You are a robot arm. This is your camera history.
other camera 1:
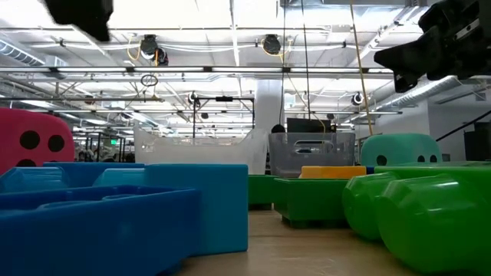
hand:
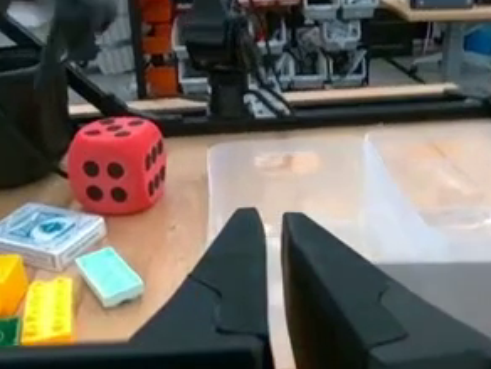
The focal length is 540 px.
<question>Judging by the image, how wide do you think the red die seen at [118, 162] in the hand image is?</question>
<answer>9.7 cm.</answer>
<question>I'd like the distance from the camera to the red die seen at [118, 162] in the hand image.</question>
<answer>51.2 cm.</answer>
